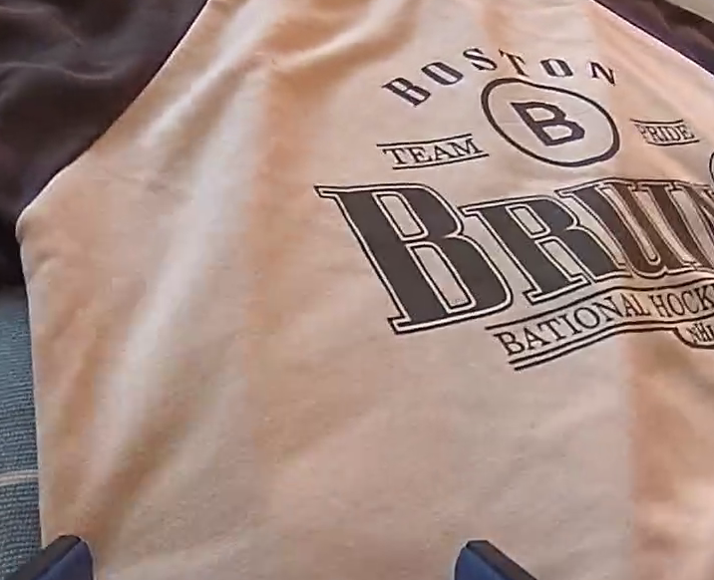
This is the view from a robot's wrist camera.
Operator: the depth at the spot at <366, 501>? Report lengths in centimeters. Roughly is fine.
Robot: 17 centimeters.
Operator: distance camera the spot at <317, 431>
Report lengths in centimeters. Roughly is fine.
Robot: 18 centimeters.
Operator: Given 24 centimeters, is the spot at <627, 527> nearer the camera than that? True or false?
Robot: True.
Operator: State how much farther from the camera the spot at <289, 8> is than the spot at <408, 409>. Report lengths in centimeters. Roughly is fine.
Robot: 12 centimeters.
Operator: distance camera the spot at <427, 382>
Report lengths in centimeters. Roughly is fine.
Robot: 20 centimeters.
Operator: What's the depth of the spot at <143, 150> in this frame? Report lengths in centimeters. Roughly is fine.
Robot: 24 centimeters.
